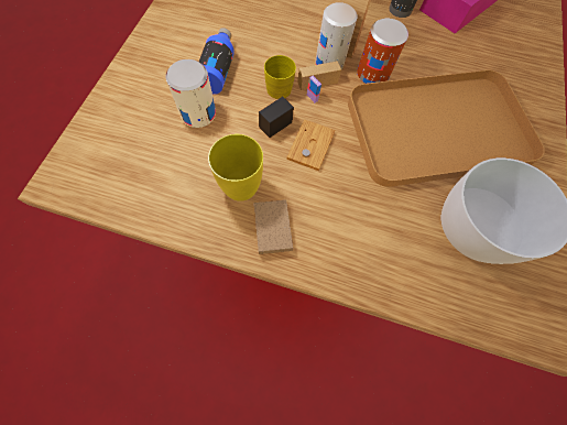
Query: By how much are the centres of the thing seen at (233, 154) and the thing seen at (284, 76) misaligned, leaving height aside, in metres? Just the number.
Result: 0.249
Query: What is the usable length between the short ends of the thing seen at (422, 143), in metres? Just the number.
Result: 0.348
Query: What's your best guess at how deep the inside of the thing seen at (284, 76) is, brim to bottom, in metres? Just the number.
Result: 0.059
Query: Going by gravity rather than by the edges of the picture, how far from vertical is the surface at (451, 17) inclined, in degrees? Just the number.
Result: 0
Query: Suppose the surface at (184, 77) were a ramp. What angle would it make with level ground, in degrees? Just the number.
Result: 0
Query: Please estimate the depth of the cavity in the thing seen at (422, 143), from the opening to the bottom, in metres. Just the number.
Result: 0.023
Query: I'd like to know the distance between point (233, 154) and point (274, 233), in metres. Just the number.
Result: 0.163
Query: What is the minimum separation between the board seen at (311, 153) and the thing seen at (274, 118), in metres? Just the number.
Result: 0.021
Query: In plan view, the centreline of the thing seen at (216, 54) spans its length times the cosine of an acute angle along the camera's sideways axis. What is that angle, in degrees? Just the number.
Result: 80
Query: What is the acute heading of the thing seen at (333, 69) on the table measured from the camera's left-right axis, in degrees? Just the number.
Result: 16
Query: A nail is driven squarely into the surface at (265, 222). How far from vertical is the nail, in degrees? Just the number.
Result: 0
